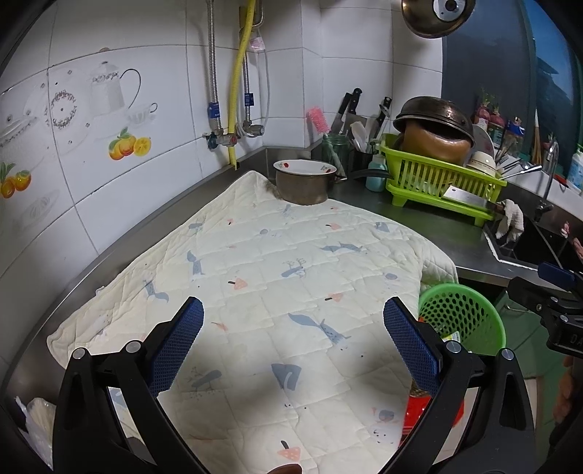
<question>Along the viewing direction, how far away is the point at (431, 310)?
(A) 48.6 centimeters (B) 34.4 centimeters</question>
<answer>(A)</answer>
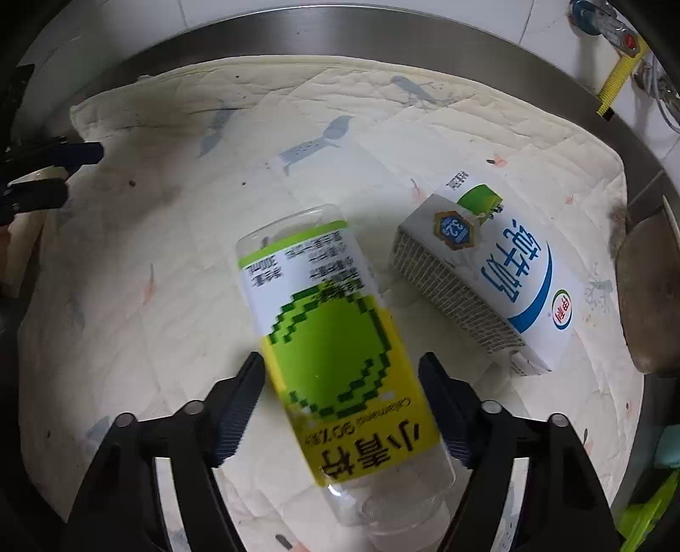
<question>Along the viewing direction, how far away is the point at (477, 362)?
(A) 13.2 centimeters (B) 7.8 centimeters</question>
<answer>(A)</answer>
